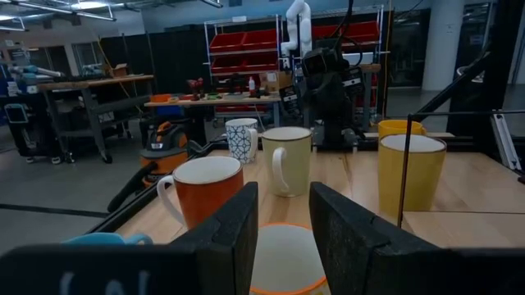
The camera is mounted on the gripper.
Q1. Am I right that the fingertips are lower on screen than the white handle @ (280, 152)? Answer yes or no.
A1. Yes.

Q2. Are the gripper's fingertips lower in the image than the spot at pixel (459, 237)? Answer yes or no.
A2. No.

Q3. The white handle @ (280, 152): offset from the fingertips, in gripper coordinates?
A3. 1.5 cm right, 10.4 cm down, 33.0 cm forward.

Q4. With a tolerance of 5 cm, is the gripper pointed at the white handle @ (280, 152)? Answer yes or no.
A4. No.

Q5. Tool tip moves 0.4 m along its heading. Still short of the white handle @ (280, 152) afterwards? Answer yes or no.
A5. No.

